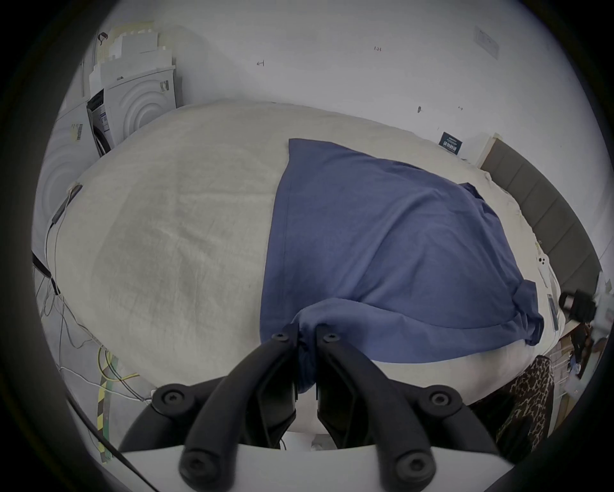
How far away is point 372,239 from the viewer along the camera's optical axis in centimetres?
22.8

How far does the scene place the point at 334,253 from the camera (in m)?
0.21

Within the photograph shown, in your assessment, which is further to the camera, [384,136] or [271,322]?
[384,136]

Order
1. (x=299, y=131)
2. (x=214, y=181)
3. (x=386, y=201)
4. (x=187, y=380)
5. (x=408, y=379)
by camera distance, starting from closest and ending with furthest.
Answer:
1. (x=187, y=380)
2. (x=408, y=379)
3. (x=214, y=181)
4. (x=386, y=201)
5. (x=299, y=131)

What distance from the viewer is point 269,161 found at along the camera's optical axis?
0.32m

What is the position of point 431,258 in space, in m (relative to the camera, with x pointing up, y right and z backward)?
(-0.018, 0.184, -0.228)

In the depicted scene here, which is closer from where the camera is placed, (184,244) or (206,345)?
(206,345)

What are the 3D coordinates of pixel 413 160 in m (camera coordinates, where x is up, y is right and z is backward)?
(0.271, 0.337, -0.470)

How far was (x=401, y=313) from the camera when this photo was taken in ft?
0.52

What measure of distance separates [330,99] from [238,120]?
2.182ft

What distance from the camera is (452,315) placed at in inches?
6.81

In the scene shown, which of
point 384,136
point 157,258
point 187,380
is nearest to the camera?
point 187,380

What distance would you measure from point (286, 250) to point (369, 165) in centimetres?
29.6

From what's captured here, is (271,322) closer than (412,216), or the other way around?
(271,322)

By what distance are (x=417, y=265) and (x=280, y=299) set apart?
179 mm

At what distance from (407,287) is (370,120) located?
957mm

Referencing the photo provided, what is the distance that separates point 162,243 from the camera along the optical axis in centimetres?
18.4

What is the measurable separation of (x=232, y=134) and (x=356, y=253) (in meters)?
0.45

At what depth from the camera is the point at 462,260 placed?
0.24 metres

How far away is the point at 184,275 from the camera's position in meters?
0.17

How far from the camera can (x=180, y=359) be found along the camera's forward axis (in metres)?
0.12

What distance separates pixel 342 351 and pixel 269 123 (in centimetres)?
60.4

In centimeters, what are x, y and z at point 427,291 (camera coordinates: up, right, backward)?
(-5.7, 15.2, -19.5)
